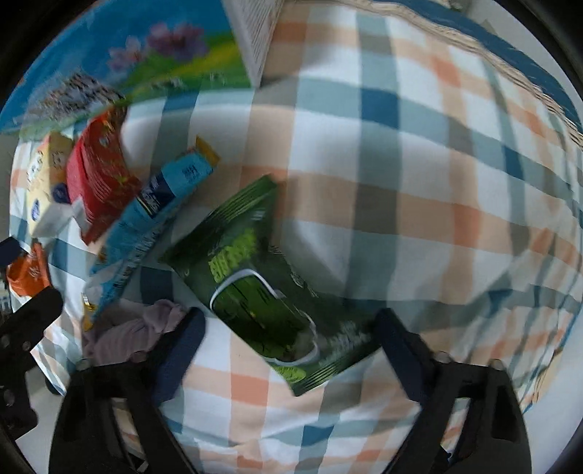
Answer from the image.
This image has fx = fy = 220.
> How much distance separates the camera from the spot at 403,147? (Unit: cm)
13.9 centimetres from the camera.
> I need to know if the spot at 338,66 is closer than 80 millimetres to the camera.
No
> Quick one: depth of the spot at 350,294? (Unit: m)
0.145 metres or so.
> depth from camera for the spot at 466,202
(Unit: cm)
13.8 centimetres, roughly.
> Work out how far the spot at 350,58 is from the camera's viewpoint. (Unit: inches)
Depth: 5.3 inches.
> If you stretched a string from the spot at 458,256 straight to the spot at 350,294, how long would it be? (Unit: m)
They're about 0.098 metres apart.
